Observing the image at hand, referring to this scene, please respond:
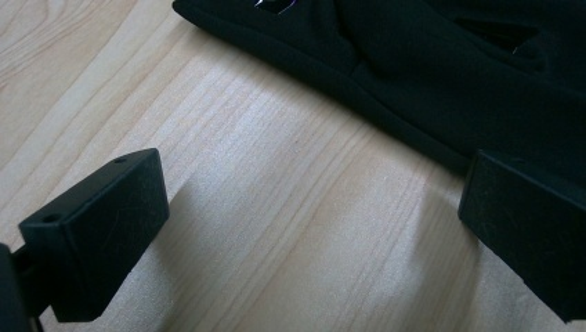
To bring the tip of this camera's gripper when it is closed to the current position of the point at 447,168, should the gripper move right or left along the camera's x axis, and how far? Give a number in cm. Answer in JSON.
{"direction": "right", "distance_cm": 3.9}

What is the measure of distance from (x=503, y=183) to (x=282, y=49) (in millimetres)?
77

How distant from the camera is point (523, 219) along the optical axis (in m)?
0.067

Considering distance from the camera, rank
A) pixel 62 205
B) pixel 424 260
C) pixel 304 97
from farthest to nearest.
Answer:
pixel 304 97
pixel 424 260
pixel 62 205

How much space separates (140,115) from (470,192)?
111mm

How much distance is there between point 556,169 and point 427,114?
40 mm

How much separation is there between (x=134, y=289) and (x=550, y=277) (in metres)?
0.104

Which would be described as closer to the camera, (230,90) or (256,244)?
(256,244)

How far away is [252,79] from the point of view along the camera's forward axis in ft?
0.379

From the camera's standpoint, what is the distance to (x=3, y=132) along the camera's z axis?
0.350 feet

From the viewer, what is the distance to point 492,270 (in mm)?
90

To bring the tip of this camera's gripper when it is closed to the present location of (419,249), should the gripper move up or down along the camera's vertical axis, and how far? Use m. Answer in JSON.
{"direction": "down", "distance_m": 0.024}

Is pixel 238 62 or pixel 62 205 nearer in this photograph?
pixel 62 205

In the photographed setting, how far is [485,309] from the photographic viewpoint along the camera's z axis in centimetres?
8.6

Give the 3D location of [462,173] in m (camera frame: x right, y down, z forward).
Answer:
(0.052, 0.002, 0.092)

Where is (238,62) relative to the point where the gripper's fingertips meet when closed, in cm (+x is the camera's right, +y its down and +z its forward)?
(-3.2, -4.3, 0.7)

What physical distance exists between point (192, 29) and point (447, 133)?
10.6 cm

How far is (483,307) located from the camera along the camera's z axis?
86 millimetres

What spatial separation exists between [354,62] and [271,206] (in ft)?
0.183

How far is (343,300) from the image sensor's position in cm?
8.7

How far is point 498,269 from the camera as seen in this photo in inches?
3.55

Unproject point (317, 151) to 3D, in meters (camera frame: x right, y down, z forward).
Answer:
(0.008, -0.005, 0.105)

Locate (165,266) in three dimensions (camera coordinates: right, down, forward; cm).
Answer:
(-3.9, 3.0, 9.0)

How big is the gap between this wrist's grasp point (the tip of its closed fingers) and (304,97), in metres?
0.028

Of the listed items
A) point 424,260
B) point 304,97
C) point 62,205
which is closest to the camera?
point 62,205

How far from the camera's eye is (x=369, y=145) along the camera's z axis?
105 mm

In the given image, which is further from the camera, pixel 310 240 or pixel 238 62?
pixel 238 62
